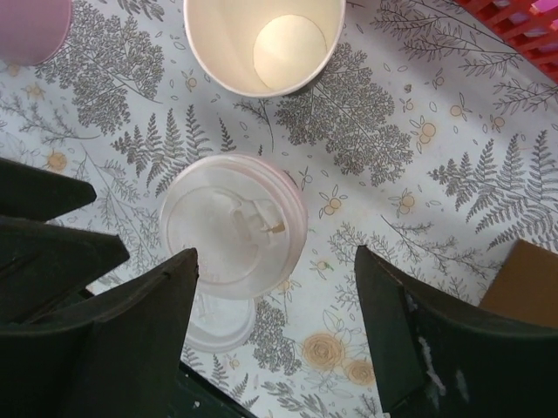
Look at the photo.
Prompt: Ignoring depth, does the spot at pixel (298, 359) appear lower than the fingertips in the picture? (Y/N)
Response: Y

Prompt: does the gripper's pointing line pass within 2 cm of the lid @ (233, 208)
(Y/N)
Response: N

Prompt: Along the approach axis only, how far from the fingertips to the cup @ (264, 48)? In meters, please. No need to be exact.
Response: ~0.20 m

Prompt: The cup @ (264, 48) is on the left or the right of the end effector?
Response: left

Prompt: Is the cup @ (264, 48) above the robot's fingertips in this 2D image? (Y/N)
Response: Y

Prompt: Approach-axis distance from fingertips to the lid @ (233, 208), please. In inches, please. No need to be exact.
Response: ~2 in

